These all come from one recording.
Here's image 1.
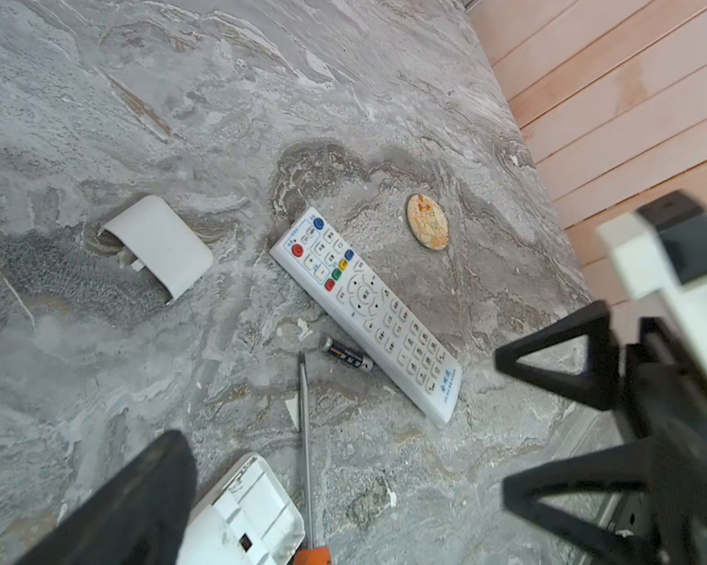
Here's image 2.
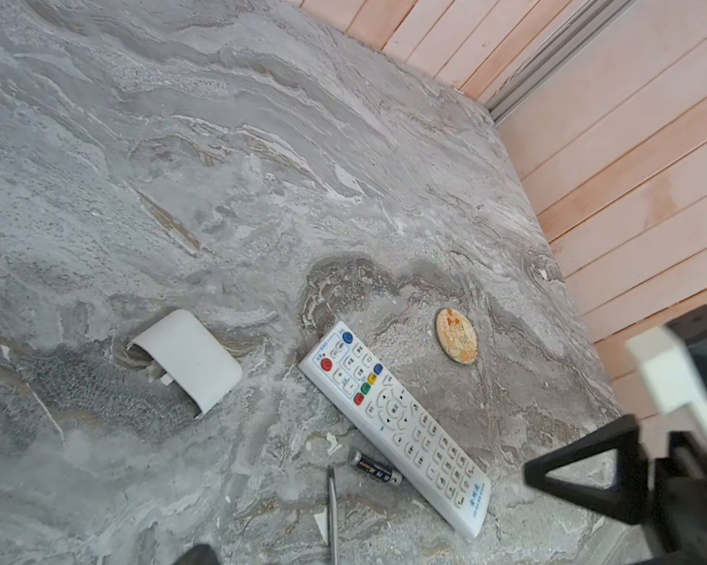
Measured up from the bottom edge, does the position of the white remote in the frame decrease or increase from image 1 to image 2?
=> decrease
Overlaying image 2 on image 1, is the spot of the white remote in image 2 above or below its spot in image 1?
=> below
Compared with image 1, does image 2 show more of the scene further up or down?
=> up
